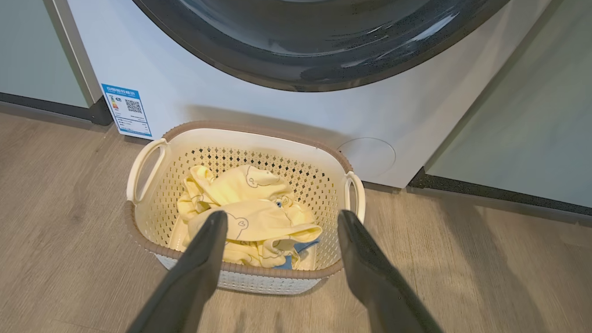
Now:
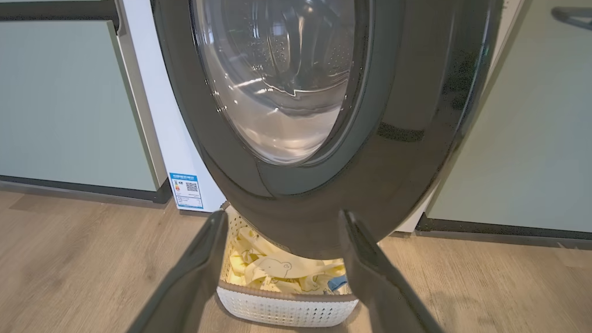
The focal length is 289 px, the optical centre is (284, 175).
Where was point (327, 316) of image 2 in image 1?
[287, 287]
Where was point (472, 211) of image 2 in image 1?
[479, 172]
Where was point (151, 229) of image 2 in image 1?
[85, 156]
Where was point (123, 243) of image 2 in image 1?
[48, 171]
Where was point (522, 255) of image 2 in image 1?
[518, 226]
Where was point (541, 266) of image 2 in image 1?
[537, 241]
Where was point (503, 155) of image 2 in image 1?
[541, 108]
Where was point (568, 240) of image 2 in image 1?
[572, 215]
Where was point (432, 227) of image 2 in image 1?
[427, 185]
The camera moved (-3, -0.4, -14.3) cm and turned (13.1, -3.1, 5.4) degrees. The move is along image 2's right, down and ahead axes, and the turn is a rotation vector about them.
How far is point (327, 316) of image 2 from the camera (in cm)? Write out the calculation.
Match in image 1: (287, 287)
Lens distortion: small
Corrected for the turn = (287, 287) rotated by (-13.1, 3.1, -5.4) degrees = (319, 371)
Disparity in y = 371 - 316 = 55 px
Pixels from centre = 371 - 175 = 196 px
Depth = (focal length × move down - pixels from centre × move ahead) / disparity = (289 × (-0.4) - 196 × (-14.3)) / 55 = (-115.6 - (-2802.8)) / 55 = 2687.2 / 55 = 48.9 cm
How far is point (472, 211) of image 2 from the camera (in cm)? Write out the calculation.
Match in image 1: (479, 172)
Lens distortion: small
Corrected for the turn = (479, 172) rotated by (-13.1, 3.1, -5.4) degrees = (508, 220)
Disparity in x = 508 - 472 = 36 px
Pixels from centre = 508 - 284 = 224 px
Depth = (focal length × move right - pixels from centre × move ahead) / disparity = (289 × (-3) - 224 × (-14.3)) / 36 = (-867 - (-3203.2)) / 36 = 2336.2 / 36 = 64.9 cm
